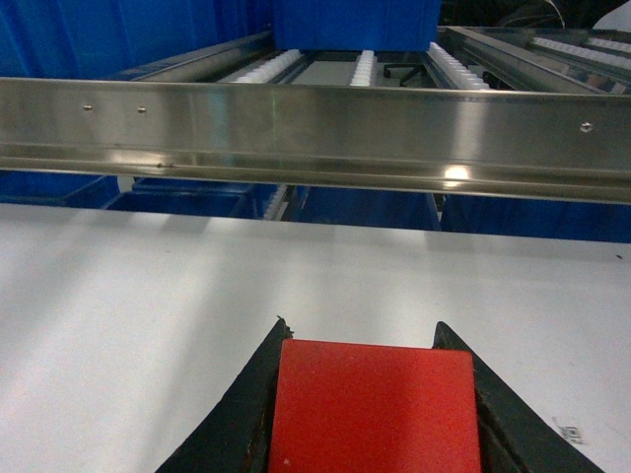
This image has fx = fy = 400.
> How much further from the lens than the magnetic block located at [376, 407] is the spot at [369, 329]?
The gap is 0.310 m.
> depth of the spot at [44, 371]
0.346 m from the camera.
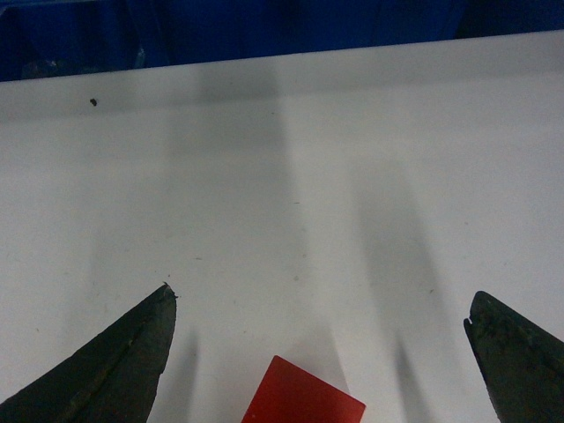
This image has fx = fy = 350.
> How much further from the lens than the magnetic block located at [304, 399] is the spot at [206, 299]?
The gap is 0.051 m.
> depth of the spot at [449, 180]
0.188 m from the camera.
